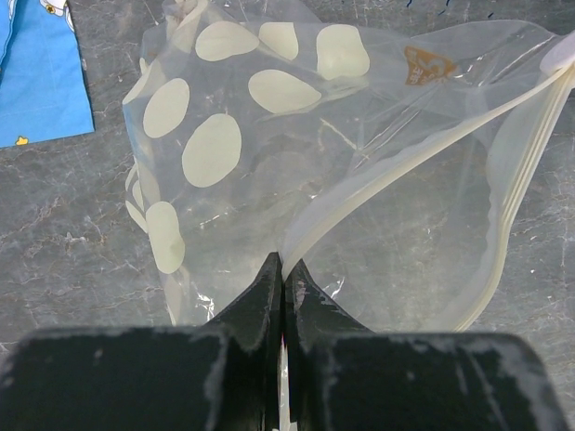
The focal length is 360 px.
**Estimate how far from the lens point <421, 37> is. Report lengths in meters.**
About 0.264 meters

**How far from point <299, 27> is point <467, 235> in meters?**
About 0.207 meters

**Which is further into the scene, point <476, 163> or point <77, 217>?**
Point <77, 217>

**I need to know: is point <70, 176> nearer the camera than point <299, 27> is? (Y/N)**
N

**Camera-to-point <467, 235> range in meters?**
About 0.285 meters

